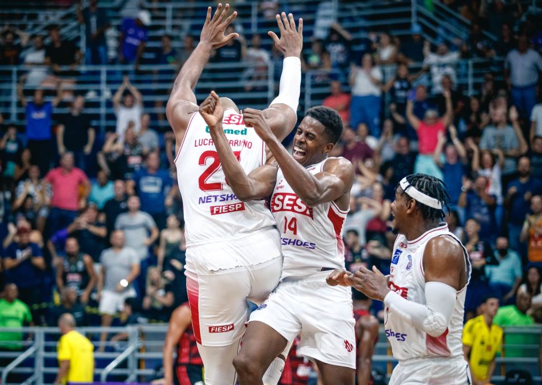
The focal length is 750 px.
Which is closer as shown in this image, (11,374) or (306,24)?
(11,374)

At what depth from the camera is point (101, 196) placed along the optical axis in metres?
16.5

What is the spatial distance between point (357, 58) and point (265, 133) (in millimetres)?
13165

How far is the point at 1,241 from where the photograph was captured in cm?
1609

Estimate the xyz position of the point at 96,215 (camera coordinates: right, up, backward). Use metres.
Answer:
(-3.64, -0.48, -15.69)

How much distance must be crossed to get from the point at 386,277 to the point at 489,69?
40.6 feet

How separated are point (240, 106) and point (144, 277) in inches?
239

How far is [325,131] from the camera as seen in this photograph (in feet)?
20.8

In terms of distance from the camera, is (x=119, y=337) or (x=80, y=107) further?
(x=80, y=107)

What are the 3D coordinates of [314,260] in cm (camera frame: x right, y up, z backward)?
(36, -56, -620)

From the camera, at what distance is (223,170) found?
573cm

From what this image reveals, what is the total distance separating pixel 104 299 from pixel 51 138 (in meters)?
5.42

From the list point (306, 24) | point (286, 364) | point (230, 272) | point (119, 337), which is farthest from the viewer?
point (306, 24)

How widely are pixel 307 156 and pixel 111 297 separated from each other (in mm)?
8889

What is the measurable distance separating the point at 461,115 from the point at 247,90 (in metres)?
5.46

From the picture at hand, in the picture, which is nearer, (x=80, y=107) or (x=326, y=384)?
(x=326, y=384)

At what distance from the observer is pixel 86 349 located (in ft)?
39.8

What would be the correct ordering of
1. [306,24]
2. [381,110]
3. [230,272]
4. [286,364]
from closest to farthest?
[230,272] → [286,364] → [381,110] → [306,24]

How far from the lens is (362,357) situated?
32.1 feet

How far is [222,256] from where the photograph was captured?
5.82 meters

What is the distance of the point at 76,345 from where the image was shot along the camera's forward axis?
12.2 meters

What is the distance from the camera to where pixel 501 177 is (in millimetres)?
14922

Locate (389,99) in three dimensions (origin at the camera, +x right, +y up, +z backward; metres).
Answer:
(2.64, 2.08, -16.86)
